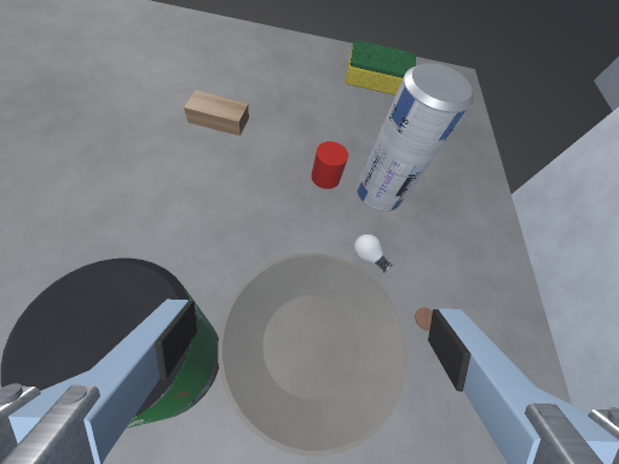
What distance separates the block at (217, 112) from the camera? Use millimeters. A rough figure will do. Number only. 324
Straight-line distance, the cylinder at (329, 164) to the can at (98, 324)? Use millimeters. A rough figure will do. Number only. 222
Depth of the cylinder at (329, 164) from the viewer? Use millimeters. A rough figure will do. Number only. 287
